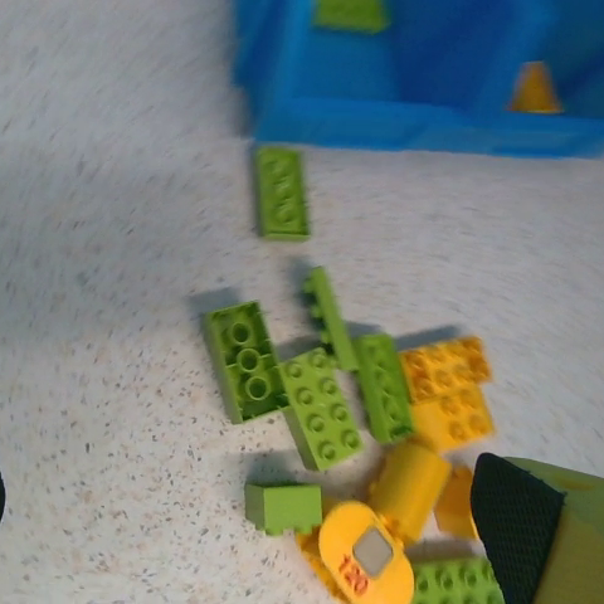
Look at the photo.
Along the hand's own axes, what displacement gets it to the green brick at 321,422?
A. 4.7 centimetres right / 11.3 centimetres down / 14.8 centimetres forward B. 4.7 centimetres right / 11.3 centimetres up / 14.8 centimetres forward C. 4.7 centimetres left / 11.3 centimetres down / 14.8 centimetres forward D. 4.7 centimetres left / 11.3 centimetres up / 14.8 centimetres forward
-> A
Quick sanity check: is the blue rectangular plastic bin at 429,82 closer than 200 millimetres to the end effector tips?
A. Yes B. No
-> B
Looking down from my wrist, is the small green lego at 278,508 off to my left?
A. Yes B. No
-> B
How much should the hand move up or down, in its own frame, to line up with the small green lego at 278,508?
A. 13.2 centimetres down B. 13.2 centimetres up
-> A
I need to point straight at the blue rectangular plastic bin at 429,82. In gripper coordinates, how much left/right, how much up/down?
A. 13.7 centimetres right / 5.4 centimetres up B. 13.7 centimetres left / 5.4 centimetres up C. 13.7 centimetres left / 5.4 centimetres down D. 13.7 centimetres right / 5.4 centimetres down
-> A
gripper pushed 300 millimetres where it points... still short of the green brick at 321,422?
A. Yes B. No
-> B
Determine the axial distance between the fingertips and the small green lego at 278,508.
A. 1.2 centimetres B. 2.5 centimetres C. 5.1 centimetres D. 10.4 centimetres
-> D
